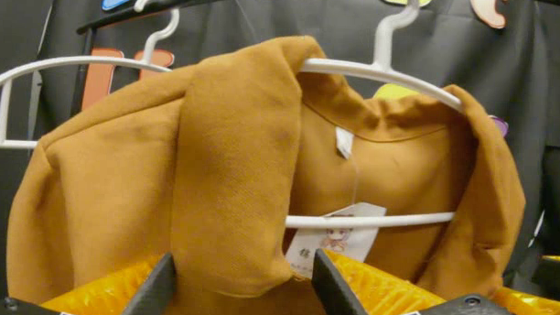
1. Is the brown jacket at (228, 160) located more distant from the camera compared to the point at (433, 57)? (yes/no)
No.
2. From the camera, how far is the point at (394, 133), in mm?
Close to 175 millimeters.
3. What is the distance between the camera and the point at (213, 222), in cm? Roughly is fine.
About 12 centimeters from the camera.
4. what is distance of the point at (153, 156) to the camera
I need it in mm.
It's roughly 118 millimeters from the lens.
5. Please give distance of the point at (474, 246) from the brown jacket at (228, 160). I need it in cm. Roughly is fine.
About 16 centimeters, straight-line.
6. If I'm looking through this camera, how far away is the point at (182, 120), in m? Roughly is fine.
About 0.12 meters.
